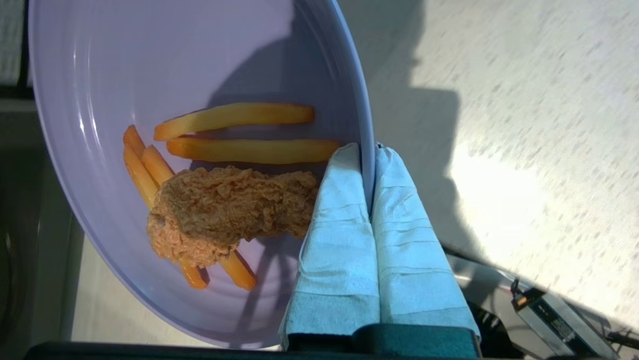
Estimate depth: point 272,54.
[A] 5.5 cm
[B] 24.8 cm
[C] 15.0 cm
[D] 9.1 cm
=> C
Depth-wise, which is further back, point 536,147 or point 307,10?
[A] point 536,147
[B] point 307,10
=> A
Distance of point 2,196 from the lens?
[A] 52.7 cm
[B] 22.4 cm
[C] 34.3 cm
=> C
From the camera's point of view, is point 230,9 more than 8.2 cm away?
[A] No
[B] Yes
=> B
